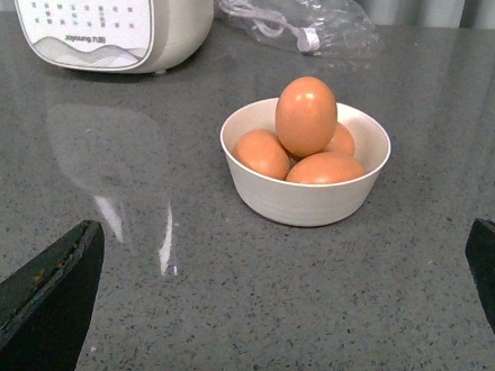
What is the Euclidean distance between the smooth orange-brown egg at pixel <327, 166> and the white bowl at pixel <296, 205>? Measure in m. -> Estimated: 0.033 m.
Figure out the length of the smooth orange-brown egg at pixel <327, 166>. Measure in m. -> It measures roughly 0.048 m.
